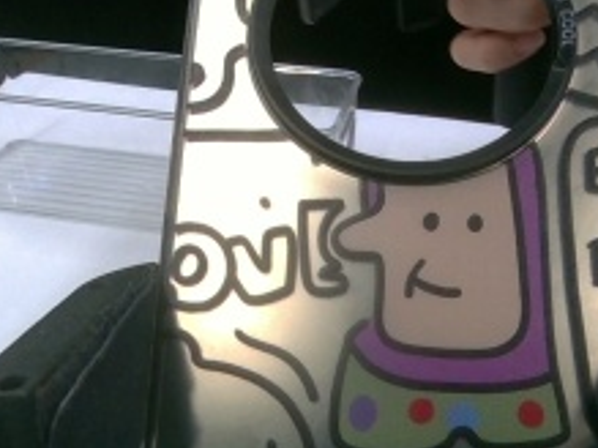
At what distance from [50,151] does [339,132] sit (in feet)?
0.52

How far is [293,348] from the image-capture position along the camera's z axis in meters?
0.08

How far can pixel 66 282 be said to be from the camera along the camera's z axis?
0.31 meters

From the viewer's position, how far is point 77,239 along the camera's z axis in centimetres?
34.2

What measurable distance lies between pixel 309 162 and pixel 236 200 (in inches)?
0.49

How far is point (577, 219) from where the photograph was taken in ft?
0.28

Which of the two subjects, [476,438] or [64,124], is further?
[64,124]

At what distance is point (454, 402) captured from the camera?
0.256ft

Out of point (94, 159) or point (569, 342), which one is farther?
point (94, 159)

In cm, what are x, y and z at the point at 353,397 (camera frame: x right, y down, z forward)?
(0.8, 2.4, 7.9)

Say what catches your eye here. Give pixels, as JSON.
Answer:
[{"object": "black ring", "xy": [410, 53]}]

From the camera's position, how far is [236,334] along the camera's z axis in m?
0.08

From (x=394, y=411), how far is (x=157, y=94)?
0.36m

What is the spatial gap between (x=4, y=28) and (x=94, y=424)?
1.37 metres

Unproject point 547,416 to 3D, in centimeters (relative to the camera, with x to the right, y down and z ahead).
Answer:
(3.4, 2.6, 7.6)

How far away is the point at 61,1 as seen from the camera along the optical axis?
3.819 ft

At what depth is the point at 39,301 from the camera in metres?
0.29

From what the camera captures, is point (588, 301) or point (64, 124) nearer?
point (588, 301)
